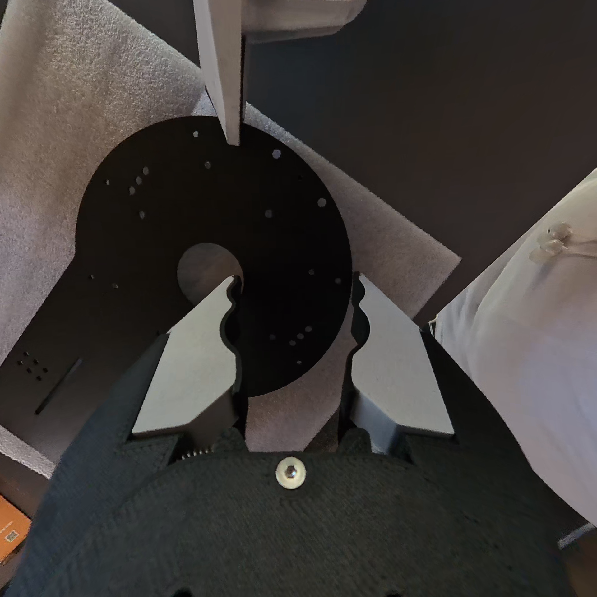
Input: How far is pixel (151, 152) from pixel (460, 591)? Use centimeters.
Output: ~18.6cm
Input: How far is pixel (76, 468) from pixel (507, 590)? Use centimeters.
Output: ~8.2cm
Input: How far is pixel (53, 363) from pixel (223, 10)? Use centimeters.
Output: ~21.6cm
